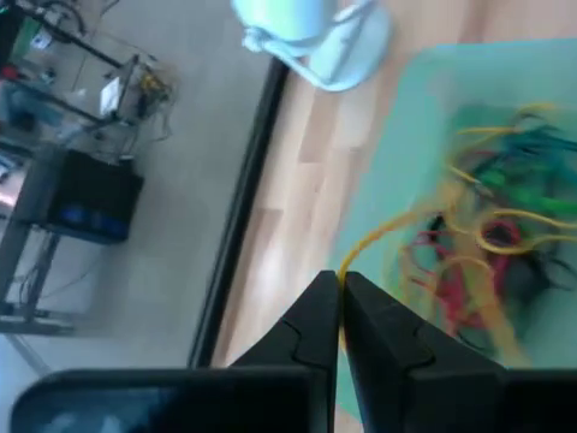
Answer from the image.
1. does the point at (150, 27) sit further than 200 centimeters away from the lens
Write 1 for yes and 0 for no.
1
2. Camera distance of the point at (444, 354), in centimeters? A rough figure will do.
roughly 6 centimeters
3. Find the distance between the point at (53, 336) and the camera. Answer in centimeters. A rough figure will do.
roughly 266 centimeters
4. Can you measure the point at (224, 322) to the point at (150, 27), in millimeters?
roughly 3516 millimeters
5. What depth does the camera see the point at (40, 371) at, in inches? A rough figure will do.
roughly 108 inches
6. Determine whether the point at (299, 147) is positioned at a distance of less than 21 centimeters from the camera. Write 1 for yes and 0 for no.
0
